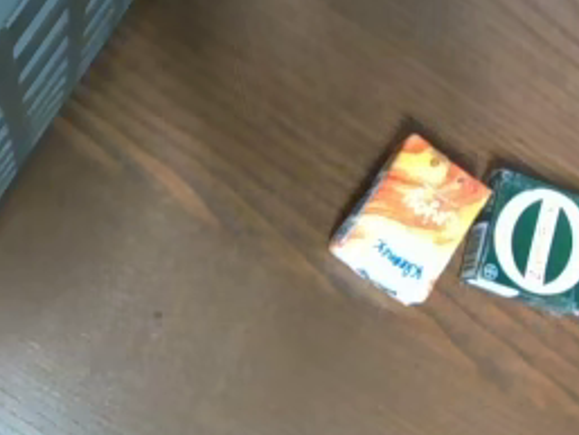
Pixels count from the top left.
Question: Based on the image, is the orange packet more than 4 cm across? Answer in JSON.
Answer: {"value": true}

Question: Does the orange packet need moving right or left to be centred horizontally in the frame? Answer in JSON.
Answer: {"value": "left"}

